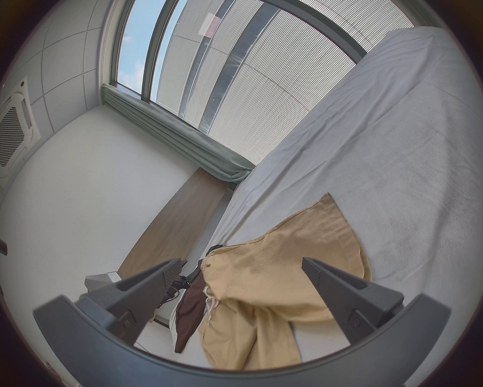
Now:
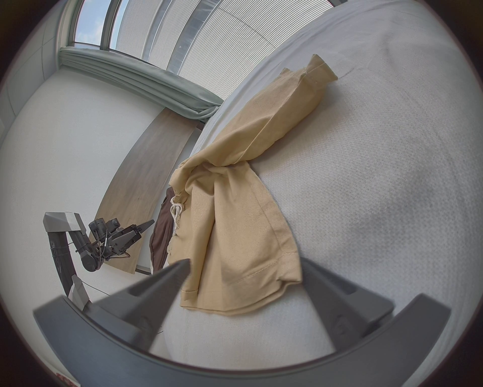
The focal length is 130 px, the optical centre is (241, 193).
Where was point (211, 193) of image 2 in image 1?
[253, 324]
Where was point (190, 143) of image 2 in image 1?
[221, 205]
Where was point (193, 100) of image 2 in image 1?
[226, 164]
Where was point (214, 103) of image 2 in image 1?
[245, 167]
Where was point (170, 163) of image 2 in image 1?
[201, 224]
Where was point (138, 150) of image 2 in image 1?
[172, 208]
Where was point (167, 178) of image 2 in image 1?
[197, 238]
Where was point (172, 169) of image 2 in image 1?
[203, 230]
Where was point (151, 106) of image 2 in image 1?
[187, 163]
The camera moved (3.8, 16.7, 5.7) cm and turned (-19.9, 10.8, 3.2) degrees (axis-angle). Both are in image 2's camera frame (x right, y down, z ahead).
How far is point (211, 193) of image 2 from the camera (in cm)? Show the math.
In image 1: (253, 324)
Lens distortion: too large to triangulate
Estimated depth ~ 19.3 cm
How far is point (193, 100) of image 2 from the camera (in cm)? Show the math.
In image 1: (226, 164)
Lens distortion: too large to triangulate
Estimated depth ~ 101.7 cm
